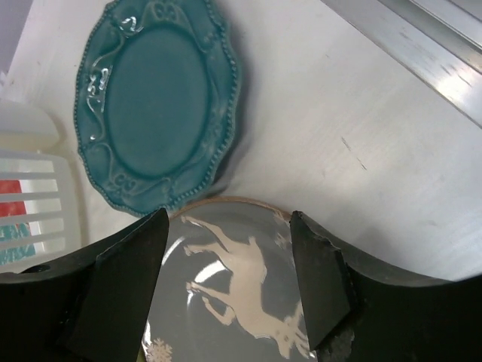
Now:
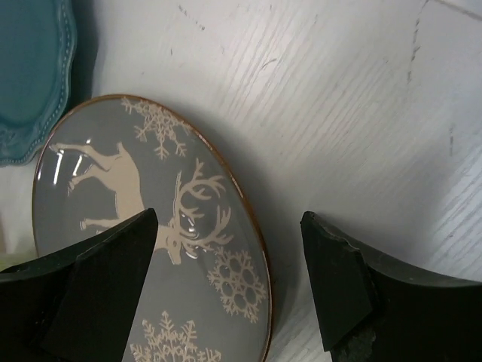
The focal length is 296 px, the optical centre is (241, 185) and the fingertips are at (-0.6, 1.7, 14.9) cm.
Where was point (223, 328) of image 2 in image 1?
out of view
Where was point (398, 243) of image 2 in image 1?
out of view
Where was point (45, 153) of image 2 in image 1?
[172, 219]
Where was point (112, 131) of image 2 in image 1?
[250, 228]
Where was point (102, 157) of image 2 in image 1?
[228, 240]
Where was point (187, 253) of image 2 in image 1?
[299, 352]
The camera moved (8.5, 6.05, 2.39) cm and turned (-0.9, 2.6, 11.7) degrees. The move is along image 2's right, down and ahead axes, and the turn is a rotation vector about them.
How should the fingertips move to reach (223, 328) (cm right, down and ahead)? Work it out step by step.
In image 1: out of view, so can't triangulate
Estimated depth ≈ 17.2 cm
Right of the camera = (x - centre x) × depth / focal length = (223 - 241) × 17.2 / 296 = -1.0 cm
Down from the camera = (y - centre y) × depth / focal length = (328 - 185) × 17.2 / 296 = 8.3 cm
From the fingertips = (right, down, depth) - fingertips = (-1.0, 8.3, 17.2) - (-0.6, 1.7, 14.9) = (-0.4, 6.6, 2.3) cm
Between the fingers? no
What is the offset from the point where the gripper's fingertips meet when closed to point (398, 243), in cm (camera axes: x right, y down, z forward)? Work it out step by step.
In image 1: out of view, so can't triangulate
Estimated depth ≈ 13.2 cm
Right of the camera = (x - centre x) × depth / focal length = (398 - 241) × 13.2 / 296 = 7.0 cm
Down from the camera = (y - centre y) × depth / focal length = (243 - 185) × 13.2 / 296 = 2.6 cm
From the fingertips = (right, down, depth) - fingertips = (7.0, 2.6, 13.2) - (-0.6, 1.7, 14.9) = (7.6, 0.9, -1.7) cm
Between the fingers? no
